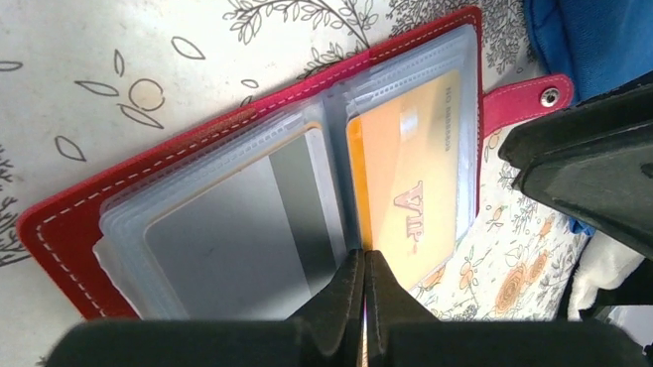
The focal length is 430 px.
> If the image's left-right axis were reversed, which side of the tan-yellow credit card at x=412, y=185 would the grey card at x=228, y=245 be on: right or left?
right
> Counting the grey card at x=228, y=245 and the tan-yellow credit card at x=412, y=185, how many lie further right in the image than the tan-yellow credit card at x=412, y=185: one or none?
none
